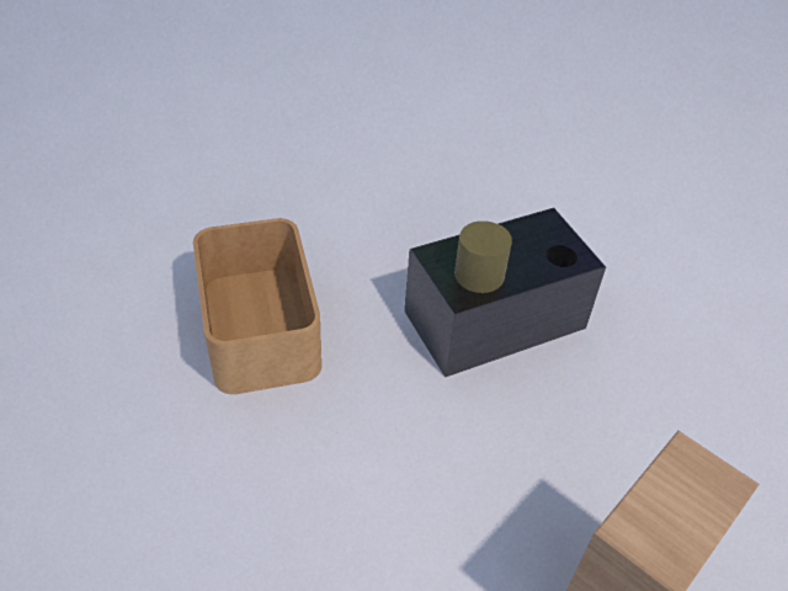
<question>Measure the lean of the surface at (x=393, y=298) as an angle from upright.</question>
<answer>about 90 deg</answer>
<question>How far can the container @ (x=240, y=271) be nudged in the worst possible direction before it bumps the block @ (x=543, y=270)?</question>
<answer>about 0.05 m</answer>
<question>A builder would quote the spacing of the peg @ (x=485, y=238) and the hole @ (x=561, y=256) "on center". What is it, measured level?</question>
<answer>about 0.04 m</answer>
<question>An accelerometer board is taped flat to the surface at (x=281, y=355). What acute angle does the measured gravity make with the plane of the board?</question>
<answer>about 0 deg</answer>
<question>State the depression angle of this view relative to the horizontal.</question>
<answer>about 47 deg</answer>
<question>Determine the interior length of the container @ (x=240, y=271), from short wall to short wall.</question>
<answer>about 0.08 m</answer>
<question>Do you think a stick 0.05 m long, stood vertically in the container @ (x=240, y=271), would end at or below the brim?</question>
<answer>no</answer>
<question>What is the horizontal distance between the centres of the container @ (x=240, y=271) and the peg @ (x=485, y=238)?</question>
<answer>about 0.11 m</answer>
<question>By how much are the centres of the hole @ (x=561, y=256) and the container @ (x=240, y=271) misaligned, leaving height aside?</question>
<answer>about 0.15 m</answer>
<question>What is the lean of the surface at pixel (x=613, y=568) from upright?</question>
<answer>about 0 deg</answer>
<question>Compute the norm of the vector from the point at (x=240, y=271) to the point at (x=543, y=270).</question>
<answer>about 0.17 m</answer>
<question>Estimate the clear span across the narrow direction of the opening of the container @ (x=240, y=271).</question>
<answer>about 0.05 m</answer>
